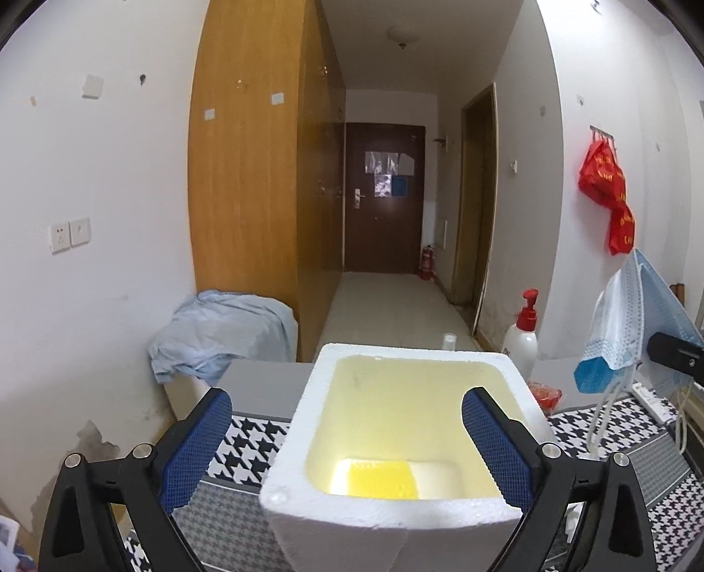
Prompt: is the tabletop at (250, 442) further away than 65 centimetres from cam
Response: No

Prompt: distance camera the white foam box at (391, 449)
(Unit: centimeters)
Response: 27

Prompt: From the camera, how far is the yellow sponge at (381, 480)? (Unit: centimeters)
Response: 24

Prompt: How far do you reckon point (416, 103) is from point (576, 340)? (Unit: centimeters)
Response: 340

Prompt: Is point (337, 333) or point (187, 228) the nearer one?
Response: point (187, 228)

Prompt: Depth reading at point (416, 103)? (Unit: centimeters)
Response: 322

